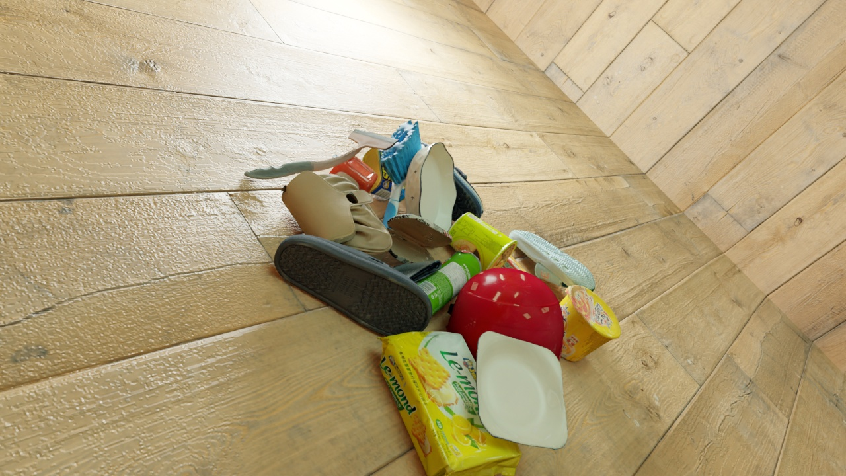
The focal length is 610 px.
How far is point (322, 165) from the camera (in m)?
1.071
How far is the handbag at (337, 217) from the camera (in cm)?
104.6
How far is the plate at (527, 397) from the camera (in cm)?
91.1
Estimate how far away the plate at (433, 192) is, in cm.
125.0
